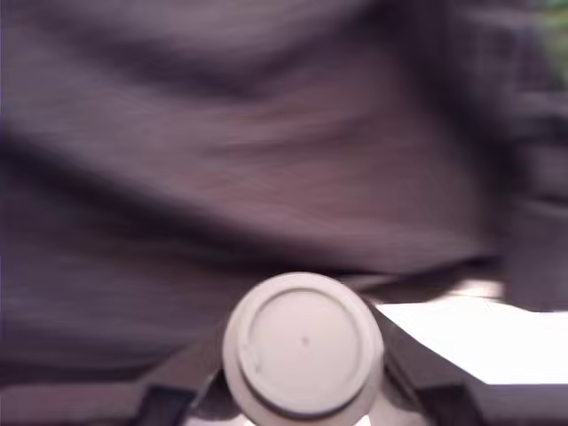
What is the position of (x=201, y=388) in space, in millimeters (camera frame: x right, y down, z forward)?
(-17, 35, 80)

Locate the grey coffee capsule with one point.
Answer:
(303, 346)

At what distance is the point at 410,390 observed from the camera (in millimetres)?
78

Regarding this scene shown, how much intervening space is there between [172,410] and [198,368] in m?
0.02

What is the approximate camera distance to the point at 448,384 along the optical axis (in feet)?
0.24

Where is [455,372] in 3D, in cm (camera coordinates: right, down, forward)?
(3.4, 3.3, 8.2)

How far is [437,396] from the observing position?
6.9cm

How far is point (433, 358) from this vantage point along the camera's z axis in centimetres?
8.7

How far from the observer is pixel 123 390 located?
0.06m

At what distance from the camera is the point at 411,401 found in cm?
7.7

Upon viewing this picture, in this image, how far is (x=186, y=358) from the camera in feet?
0.29

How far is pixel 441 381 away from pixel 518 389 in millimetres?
25

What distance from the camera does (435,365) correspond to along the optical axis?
0.09m
